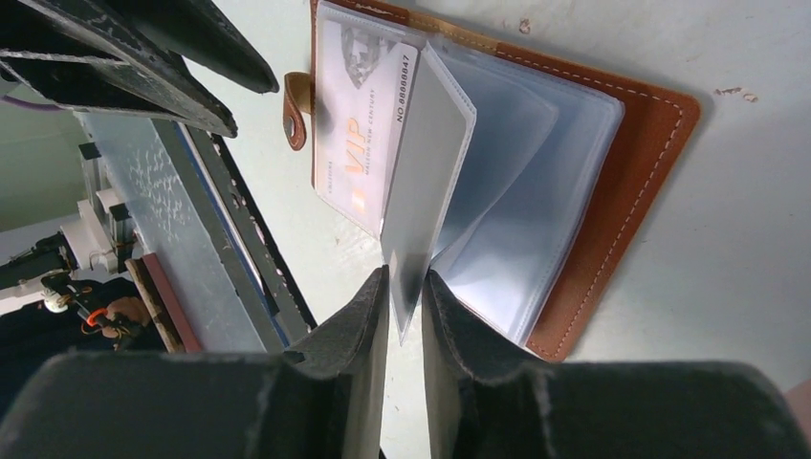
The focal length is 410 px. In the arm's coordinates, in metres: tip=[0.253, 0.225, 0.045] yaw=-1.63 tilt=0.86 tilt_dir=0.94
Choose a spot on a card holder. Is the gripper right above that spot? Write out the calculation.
Card holder: at (474, 222)
Going straight down, the gripper lands at: (445, 253)
Error right in the image ≈ 0.013 m
Error up in the image ≈ 0.018 m
Image right, in the arm's axes = (cos(yaw), sin(yaw)) = (cos(-1.63), sin(-1.63)) = (-0.059, -0.998)
Image up, in the arm's axes = (-sin(yaw), cos(yaw)) = (0.998, -0.059)
Move = error right × image right + error up × image up = 0.013 × (-0.059, -0.998) + 0.018 × (0.998, -0.059) = (0.017, -0.014) m
Goal = tip + move = (0.253, 0.225) + (0.017, -0.014) = (0.270, 0.211) m
Distance to move = √(0.017² + (-0.014)²) = 0.022 m
Lined up (within 0.02 m)? 0.022 ≥ 0.02, so no
